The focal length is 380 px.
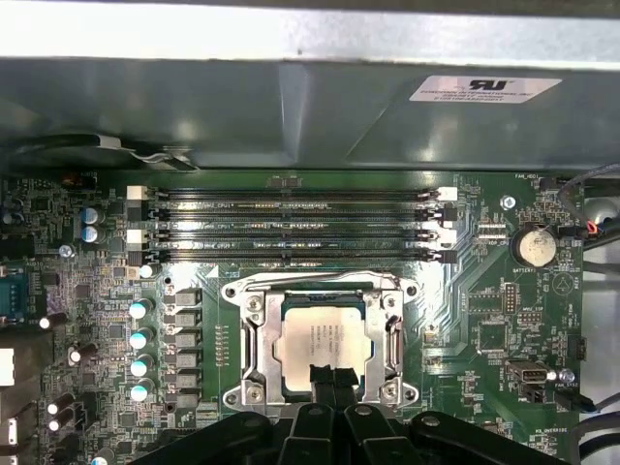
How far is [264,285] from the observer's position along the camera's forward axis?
0.642 feet

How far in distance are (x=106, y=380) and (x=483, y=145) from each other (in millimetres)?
211

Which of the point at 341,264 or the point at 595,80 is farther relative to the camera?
the point at 341,264

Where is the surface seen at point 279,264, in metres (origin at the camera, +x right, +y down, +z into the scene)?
(-0.016, 0.014, 0.200)

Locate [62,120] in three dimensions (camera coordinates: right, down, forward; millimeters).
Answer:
(-81, -38, 124)

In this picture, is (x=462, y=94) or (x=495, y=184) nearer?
(x=462, y=94)

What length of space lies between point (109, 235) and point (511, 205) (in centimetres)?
21.2

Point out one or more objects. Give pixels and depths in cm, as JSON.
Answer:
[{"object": "motherboard", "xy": [484, 334], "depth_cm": 20.8}, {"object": "cpu", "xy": [320, 341], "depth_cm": 19.4}, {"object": "round coin battery", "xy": [533, 247], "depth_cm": 20.1}]

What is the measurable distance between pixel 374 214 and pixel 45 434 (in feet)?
0.675

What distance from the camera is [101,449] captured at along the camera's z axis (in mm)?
197

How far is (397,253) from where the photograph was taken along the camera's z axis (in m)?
0.202

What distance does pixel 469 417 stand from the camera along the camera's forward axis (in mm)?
209

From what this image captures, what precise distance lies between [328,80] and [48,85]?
0.232 feet

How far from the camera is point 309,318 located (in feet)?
0.636

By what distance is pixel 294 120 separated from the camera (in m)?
0.120

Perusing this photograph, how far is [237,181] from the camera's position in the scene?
19.7 cm

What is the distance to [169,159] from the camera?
0.603 ft

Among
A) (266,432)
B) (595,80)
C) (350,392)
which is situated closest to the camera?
(595,80)
